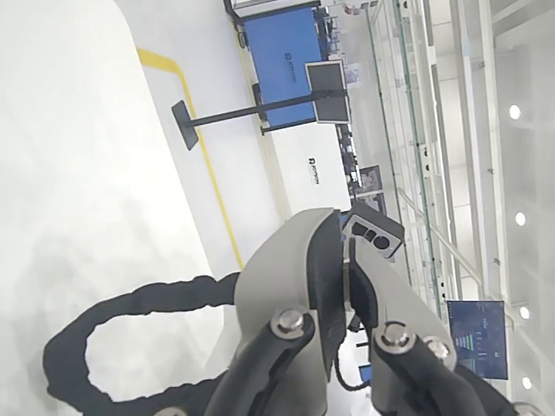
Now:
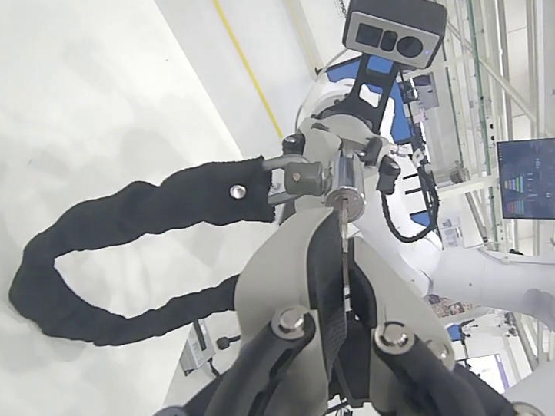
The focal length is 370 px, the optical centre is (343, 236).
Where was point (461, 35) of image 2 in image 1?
[415, 205]
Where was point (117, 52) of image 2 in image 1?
[147, 220]
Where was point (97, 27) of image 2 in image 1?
[137, 202]
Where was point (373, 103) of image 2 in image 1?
hidden
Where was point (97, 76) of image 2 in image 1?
[129, 239]
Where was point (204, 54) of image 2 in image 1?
[190, 200]
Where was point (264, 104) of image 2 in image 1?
[236, 247]
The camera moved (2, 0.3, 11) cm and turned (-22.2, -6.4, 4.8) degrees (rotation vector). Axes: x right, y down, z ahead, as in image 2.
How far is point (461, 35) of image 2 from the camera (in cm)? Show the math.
Match in image 1: (415, 205)
Lens distortion: small
With the camera's turn undone = (415, 205) rotated by (22.2, 6.4, -4.8) degrees = (461, 35)
Shift in x = 461 - 461 = 0 px, too small to triangulate
Depth ~ 472.7 cm
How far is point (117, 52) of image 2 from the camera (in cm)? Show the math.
Match in image 1: (147, 220)
Lens distortion: too large to triangulate
Depth ~ 41.1 cm
